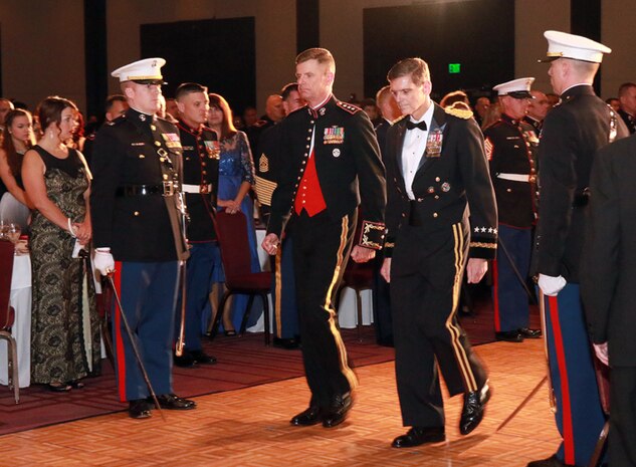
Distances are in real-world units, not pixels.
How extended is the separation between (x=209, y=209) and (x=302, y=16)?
955 centimetres

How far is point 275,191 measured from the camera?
5.64 meters

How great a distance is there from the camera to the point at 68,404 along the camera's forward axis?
6164 mm

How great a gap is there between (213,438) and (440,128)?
1703 millimetres

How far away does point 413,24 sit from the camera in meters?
15.7

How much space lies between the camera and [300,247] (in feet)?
18.0

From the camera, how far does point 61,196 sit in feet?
21.4

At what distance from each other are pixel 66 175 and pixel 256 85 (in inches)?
431

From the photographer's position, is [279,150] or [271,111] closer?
[279,150]

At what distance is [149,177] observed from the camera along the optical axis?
18.9 ft

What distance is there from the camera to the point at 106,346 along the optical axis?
7.35 metres

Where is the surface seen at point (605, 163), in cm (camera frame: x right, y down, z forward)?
(82, -20, 340)

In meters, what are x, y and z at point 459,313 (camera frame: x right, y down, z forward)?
(1.15, 0.65, 9.60)

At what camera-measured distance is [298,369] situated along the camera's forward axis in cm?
716

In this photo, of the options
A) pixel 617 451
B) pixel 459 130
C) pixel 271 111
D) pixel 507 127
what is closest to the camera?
pixel 617 451

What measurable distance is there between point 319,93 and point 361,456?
1669 mm

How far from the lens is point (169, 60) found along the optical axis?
18.1 metres

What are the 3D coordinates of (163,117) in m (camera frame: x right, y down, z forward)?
(-0.86, -0.64, 6.56)

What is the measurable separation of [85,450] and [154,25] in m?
13.8

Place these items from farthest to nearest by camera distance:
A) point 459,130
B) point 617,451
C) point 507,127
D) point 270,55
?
1. point 270,55
2. point 507,127
3. point 459,130
4. point 617,451

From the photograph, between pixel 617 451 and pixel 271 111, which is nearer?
pixel 617 451

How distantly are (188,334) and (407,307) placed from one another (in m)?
2.57

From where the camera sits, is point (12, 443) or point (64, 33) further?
point (64, 33)
